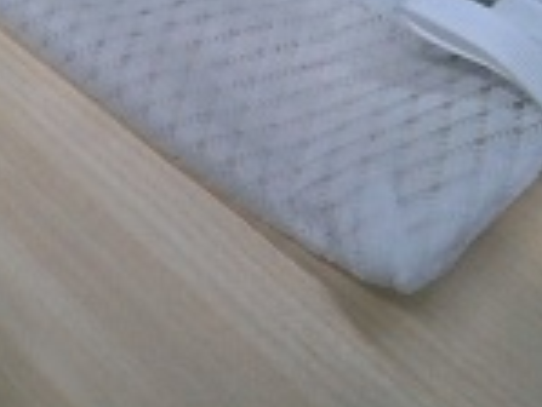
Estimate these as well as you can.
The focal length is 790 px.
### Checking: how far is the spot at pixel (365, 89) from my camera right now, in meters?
Its depth is about 0.156 m.

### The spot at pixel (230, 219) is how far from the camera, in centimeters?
Looks like 13.9 cm.

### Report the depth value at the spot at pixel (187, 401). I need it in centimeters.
Roughly 12.2 cm.

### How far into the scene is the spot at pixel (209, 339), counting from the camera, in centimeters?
12.8 cm.

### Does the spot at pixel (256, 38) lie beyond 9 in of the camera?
no

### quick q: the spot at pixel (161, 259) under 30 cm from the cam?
yes

